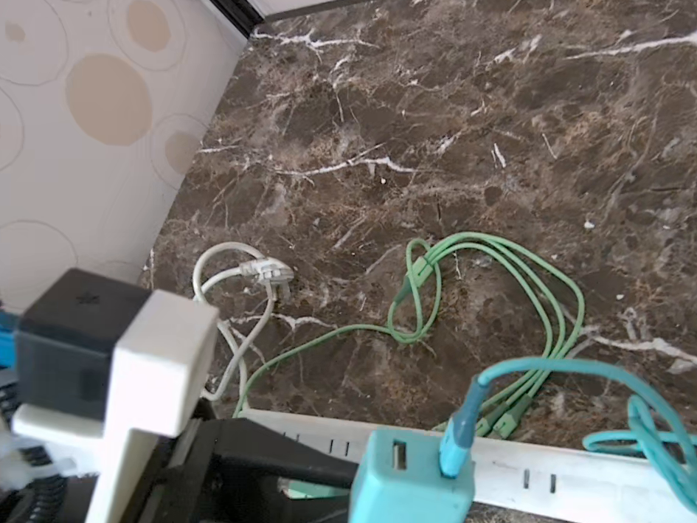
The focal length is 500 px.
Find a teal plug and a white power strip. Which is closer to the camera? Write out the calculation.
Teal plug: pixel (409, 507), depth ≈ 17.5 cm
White power strip: pixel (606, 491), depth ≈ 22.0 cm
Compare the depths: 17.5 < 22.0
Answer: teal plug
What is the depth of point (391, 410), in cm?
38.9
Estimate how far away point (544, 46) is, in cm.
42.8
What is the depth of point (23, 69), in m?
0.577
